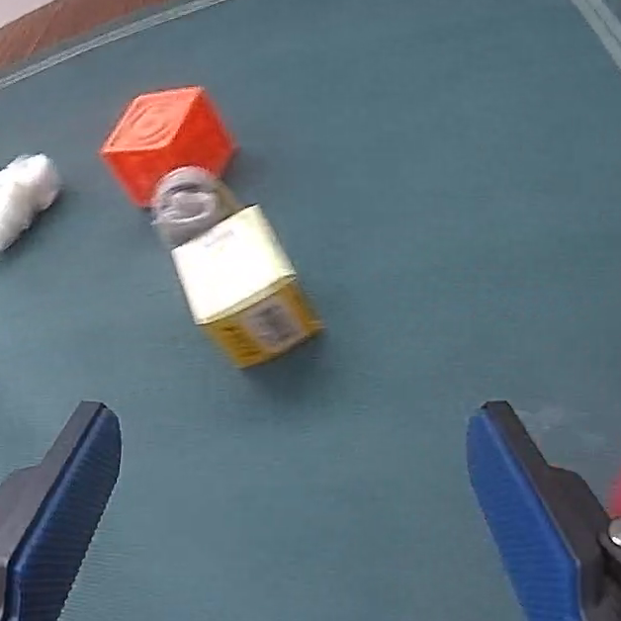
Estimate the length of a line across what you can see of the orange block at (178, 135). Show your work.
Physical span ≈ 7.5 cm
Edge pixels: (108, 166), (218, 118)
Apparent span = sqrt((218 - 108)^2 + (166 - 118)^2) = 120 px
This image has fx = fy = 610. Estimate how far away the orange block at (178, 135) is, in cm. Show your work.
Distance = focal length * physical span / apparent span = 610 * 7.5 / 120 = 38.1 cm
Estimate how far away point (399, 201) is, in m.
0.32
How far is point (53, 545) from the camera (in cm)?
7.8
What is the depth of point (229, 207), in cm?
30.1
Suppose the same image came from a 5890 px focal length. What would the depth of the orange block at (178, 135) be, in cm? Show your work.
Distance = focal length * physical span / apparent span = 5890 * 7.5 / 120 = 368.1 cm
